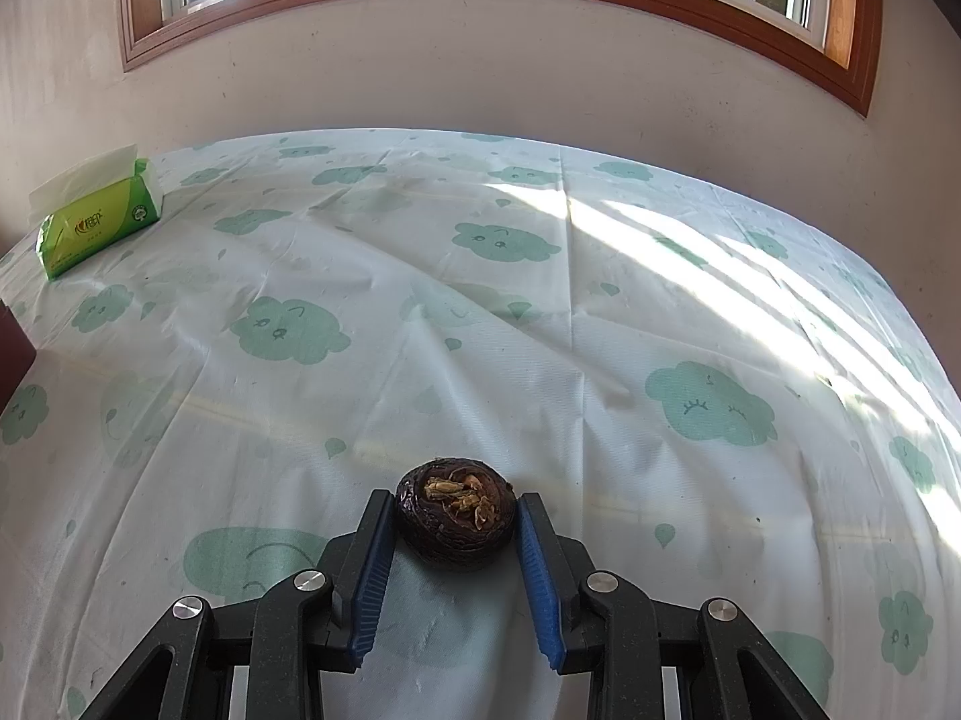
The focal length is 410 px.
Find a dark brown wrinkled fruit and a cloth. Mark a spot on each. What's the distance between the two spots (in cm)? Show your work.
Dark brown wrinkled fruit: at (456, 509), depth: about 10.8 cm
Cloth: at (721, 403), depth: about 15.6 cm
Offset across the image: about 12.2 cm
Depth offset = 15.6 - 10.8 = 4.8 cm
Distance = sqrt(offset across the image^2 + depth offset^2) = sqrt(12.2^2 + 4.8^2) = 13.1 cm
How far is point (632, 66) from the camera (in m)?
0.437
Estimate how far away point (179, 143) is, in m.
0.668
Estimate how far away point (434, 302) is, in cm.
19.2
